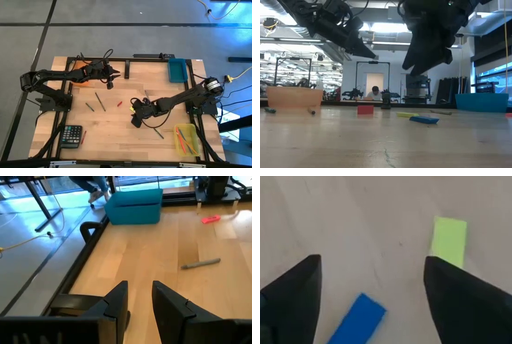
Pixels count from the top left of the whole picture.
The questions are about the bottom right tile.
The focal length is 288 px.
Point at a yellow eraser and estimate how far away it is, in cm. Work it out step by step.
Position in the image: (450, 240)
Opposite edges: (432, 239), (465, 244)
Size in pixels = √((465 − 432)² + (244 − 239)²) = 33 px
Real size ≈ 2.1 cm
Depth = focal length × real size ÷ size in pixels = 288 × 2.1 ÷ 33 = 18.3 cm
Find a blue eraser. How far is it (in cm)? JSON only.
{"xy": [353, 333], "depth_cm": 18.4}
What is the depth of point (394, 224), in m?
0.200
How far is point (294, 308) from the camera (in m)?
0.079
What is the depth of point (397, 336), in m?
0.182
